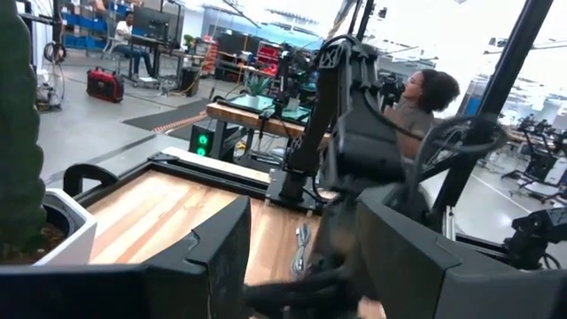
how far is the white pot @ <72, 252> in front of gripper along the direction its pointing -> Roughly 11.9 centimeters
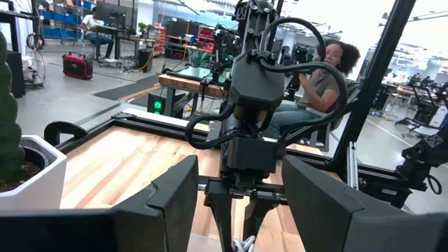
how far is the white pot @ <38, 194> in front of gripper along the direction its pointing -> Roughly 11.1 centimeters
